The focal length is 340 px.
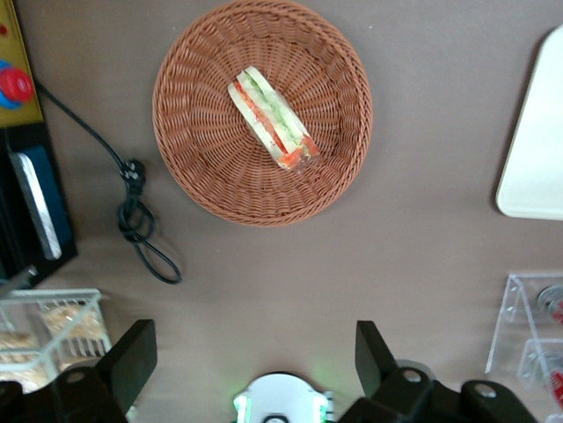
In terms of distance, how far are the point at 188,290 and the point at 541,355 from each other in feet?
1.88

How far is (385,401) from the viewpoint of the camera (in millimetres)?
92

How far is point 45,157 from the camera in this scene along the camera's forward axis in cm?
49.7

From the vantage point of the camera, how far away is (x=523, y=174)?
1.665 ft

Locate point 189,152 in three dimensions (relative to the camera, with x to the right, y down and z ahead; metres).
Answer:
(-0.139, -0.093, 0.503)

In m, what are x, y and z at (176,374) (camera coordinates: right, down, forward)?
(-0.221, 0.324, 0.697)

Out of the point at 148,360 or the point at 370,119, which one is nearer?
the point at 148,360

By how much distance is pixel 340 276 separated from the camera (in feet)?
1.95

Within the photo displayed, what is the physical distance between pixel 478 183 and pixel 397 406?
520mm

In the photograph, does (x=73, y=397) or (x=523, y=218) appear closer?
(x=73, y=397)

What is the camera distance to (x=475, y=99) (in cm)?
47.9

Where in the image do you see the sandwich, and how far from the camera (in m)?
(274, 119), 0.404 m

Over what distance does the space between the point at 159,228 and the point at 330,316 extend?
1.120 feet

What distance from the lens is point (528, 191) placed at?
51.7 centimetres

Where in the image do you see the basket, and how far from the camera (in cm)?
(220,181), 52.3 cm

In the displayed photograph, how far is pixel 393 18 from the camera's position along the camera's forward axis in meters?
0.45

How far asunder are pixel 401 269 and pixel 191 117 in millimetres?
419

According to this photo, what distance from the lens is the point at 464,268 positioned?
57.7cm

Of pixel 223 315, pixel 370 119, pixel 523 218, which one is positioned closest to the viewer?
pixel 370 119
